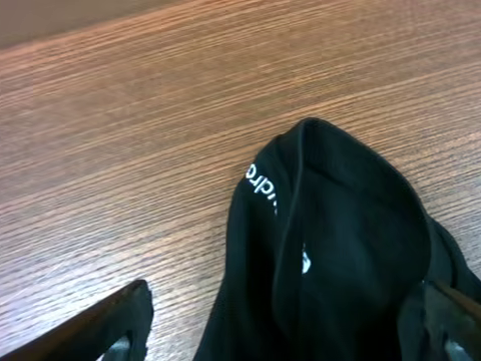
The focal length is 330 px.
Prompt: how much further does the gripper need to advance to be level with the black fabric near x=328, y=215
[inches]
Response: 2.4

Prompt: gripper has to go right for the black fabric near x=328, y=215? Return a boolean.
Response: True

